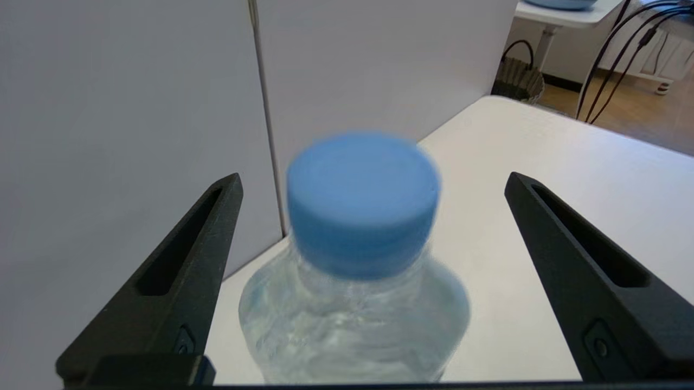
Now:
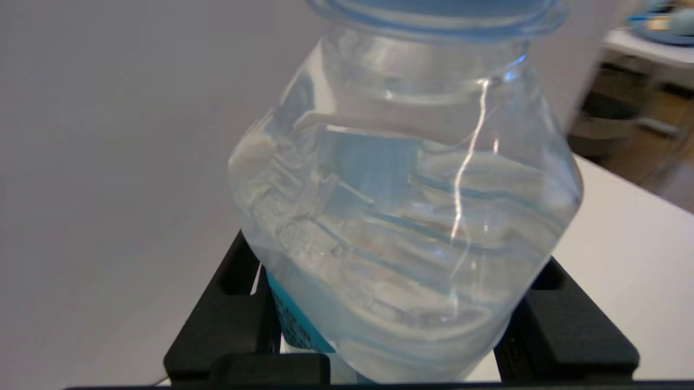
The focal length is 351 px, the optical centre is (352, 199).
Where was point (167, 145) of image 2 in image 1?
out of view
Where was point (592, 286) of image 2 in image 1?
hidden
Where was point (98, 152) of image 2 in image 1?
out of view
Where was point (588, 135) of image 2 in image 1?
hidden
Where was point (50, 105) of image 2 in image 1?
out of view
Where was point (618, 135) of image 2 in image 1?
hidden
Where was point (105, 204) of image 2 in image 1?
out of view
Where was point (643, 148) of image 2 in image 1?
hidden
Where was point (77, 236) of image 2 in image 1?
out of view
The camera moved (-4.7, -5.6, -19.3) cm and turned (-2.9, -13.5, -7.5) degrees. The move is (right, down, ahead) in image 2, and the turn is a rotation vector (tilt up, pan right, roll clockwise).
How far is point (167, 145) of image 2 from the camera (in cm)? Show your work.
Same point in image 1: out of view, so can't triangulate
Depth ≈ 23.4 cm
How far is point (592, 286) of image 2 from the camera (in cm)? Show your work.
Same point in image 1: hidden, so can't triangulate
Depth ≈ 44.3 cm
